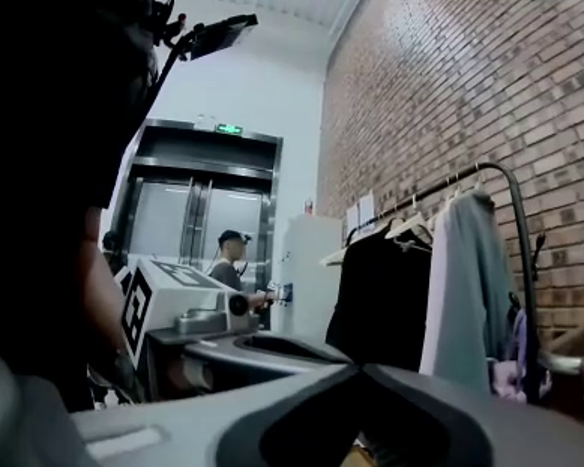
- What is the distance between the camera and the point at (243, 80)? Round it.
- 3.3 m.
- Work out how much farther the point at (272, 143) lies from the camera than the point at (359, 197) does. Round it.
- 1.3 m.
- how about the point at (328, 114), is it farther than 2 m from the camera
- Yes.
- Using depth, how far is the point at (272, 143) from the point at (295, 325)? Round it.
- 2.4 m.
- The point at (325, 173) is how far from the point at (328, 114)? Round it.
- 1.0 m.
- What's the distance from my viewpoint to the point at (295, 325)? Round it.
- 1.8 m.
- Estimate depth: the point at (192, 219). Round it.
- 2.9 m.
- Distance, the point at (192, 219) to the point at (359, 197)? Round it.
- 2.1 m.
